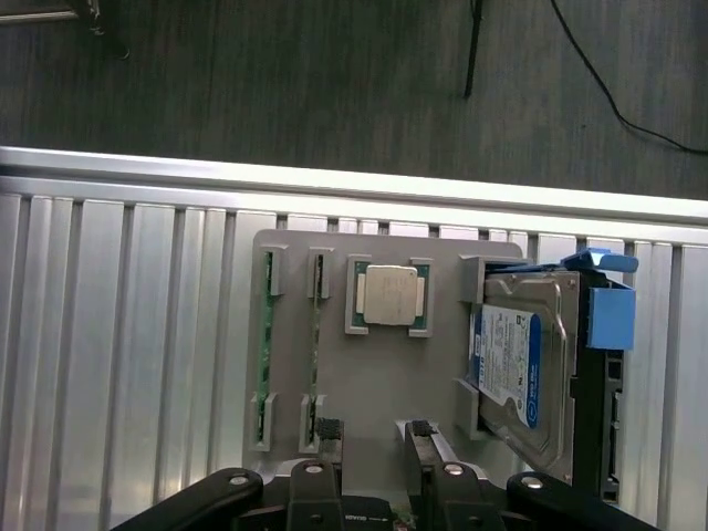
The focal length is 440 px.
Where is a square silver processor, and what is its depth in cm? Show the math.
Pixel: (392, 284)
Edge pixels: (389, 325), (392, 266)
Apparent size = sqrt((392 - 389)^2 + (325 - 266)^2) = 59 px
Real size: about 4.3 cm
Distance = focal length * real size / apparent size = 440 * 4.3 / 59 = 32.1 cm
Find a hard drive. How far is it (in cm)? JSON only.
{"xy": [547, 386], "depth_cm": 20.9}
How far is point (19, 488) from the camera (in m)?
0.33
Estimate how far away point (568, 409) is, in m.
0.19
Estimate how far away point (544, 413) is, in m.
0.21
